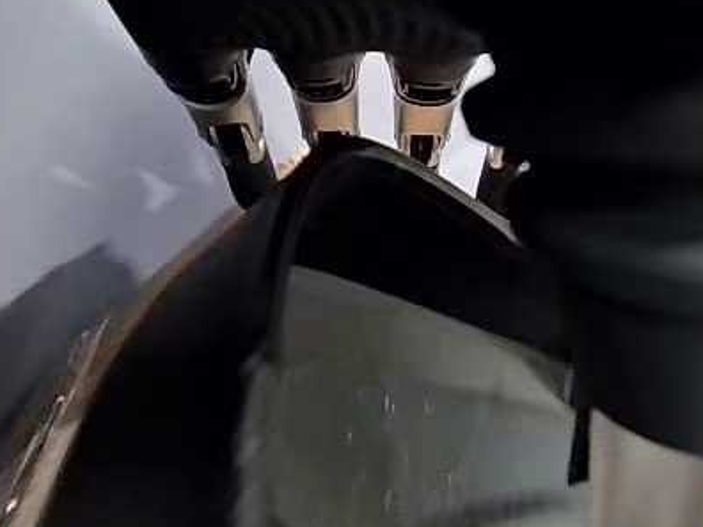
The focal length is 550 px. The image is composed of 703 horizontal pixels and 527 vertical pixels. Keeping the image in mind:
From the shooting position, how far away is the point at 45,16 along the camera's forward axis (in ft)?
0.47

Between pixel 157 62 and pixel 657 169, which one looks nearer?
pixel 657 169

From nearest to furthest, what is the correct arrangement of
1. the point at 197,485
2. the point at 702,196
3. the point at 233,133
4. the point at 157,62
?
the point at 702,196, the point at 197,485, the point at 157,62, the point at 233,133

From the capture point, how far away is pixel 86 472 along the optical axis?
81 millimetres

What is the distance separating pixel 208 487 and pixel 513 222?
0.05 metres

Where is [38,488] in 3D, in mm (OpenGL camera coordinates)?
(-49, -35, -84)

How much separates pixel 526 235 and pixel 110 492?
66 millimetres

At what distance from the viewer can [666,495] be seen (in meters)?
0.06

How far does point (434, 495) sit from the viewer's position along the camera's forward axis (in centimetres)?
14.5

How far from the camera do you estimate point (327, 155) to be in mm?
114

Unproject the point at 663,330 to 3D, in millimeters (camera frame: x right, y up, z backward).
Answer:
(32, -7, -56)

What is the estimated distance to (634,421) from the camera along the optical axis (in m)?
0.06

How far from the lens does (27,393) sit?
0.444ft

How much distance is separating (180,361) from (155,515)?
2.6 centimetres

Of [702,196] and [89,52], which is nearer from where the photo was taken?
[702,196]

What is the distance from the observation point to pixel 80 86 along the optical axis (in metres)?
0.15

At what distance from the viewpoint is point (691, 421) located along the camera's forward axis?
2.30 inches

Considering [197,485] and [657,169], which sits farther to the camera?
[197,485]

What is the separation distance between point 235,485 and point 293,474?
50mm

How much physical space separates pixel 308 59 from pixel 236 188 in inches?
2.56

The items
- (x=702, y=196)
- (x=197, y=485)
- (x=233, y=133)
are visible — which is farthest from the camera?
(x=233, y=133)

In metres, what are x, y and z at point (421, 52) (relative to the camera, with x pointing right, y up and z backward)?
(0.011, 0.033, -0.091)

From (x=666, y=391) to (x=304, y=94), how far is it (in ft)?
0.34
